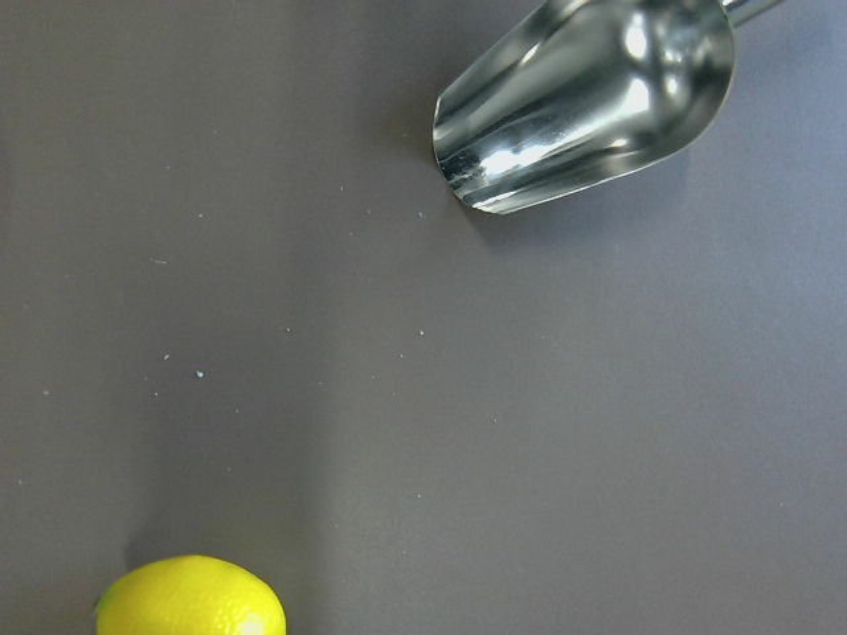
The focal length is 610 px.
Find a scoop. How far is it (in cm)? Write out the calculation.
Position in the image: (581, 106)
Edge pixels: (432, 141), (732, 37)
Apparent size = sqrt((732 - 432)^2 + (141 - 37)^2) = 318 px
Real size ≈ 14.9 cm
Depth = focal length * real size / apparent size = 610 * 14.9 / 318 = 28.6 cm
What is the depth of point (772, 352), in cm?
33.4
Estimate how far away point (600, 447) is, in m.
0.331
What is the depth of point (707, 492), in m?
0.333
